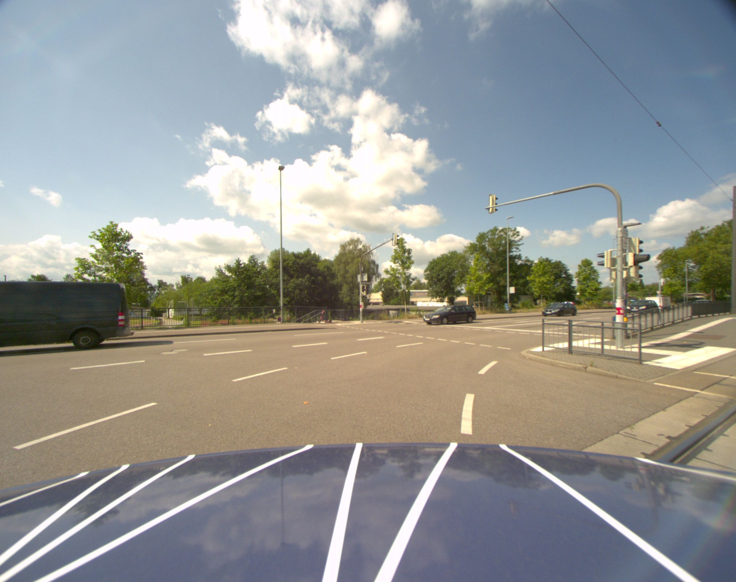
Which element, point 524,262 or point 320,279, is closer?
point 320,279

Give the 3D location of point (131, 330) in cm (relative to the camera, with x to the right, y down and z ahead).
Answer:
(-1031, 169, 1179)

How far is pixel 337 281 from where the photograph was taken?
54.5 m

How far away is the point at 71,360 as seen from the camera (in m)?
8.83

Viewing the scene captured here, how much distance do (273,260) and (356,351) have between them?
43.7 metres

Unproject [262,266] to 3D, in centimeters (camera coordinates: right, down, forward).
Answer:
(-1860, -429, 4901)

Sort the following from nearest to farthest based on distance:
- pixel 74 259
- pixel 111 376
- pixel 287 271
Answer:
pixel 111 376 < pixel 74 259 < pixel 287 271

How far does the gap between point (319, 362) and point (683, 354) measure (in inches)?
427

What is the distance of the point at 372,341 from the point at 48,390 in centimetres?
985

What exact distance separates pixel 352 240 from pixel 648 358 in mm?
51726

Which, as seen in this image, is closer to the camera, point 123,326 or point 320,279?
point 123,326

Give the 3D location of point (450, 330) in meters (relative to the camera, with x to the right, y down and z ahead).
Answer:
(4.95, 2.42, 16.93)

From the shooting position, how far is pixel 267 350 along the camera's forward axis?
10.4 m

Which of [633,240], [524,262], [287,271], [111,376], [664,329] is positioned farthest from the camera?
[524,262]

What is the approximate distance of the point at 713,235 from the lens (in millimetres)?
65508

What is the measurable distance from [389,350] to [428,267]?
5916cm

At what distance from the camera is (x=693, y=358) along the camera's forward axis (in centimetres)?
786

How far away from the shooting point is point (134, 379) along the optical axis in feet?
20.8

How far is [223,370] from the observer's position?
7281 mm

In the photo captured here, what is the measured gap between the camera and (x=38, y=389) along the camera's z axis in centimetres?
556

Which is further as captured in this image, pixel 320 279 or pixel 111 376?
pixel 320 279

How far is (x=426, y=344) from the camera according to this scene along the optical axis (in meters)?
11.6

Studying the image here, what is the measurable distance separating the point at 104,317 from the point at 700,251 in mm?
102031
